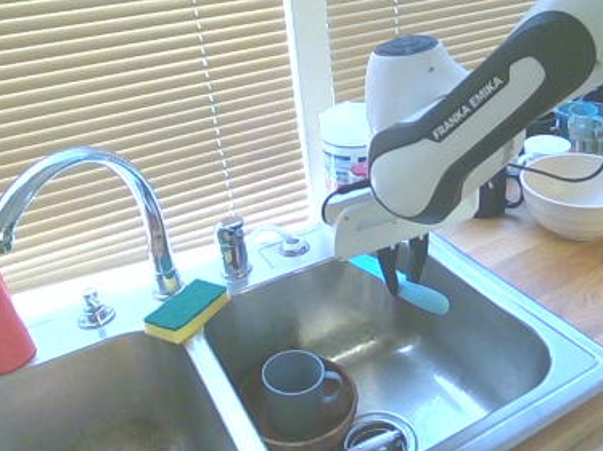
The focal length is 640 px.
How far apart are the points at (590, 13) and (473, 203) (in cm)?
39.1
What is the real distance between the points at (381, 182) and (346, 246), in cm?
18.5
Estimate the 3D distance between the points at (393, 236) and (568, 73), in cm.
37.2
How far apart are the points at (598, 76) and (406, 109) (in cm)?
23.5
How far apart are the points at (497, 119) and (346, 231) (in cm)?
29.3
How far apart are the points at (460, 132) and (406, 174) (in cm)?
7.0
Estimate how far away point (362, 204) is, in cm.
73.1
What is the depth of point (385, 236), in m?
0.770
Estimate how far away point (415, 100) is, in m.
0.660
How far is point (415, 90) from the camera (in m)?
0.654
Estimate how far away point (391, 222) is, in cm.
76.4
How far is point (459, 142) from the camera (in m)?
0.531
